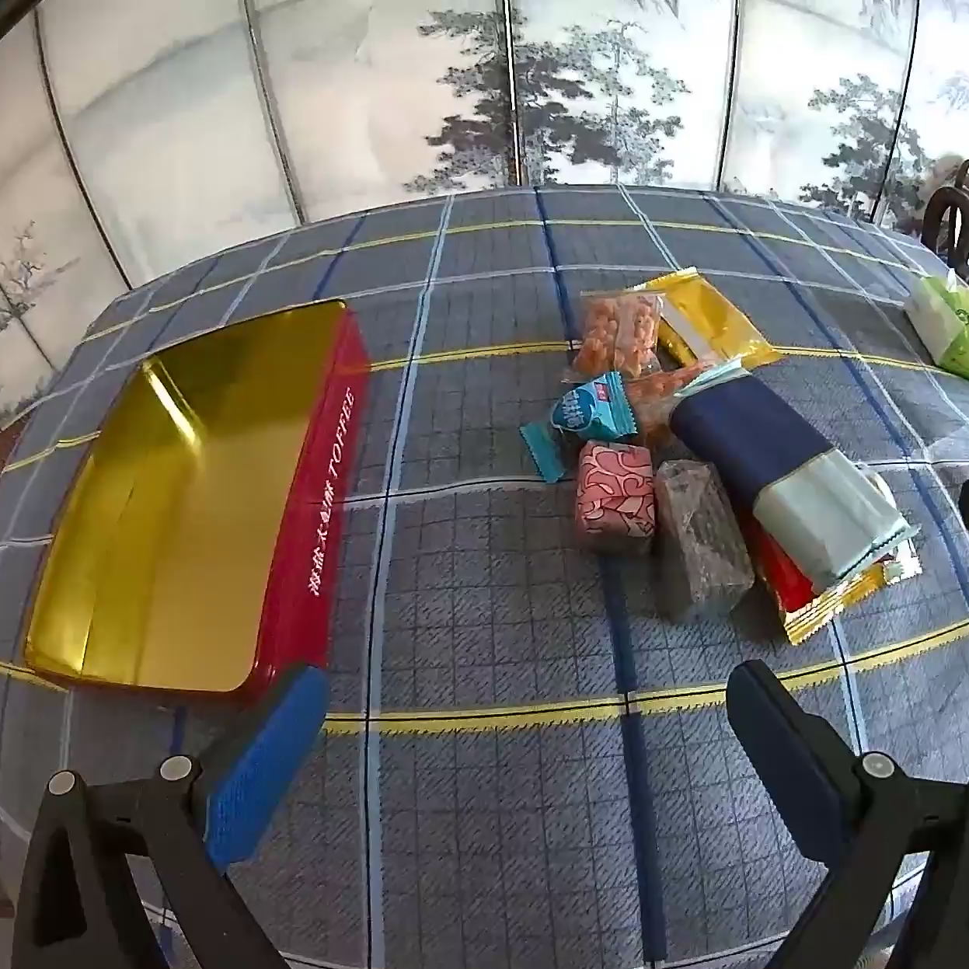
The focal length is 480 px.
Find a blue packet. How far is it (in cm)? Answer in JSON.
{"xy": [595, 409], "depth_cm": 21.4}
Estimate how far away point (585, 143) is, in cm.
74.9
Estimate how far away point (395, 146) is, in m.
0.715
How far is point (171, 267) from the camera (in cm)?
78.3
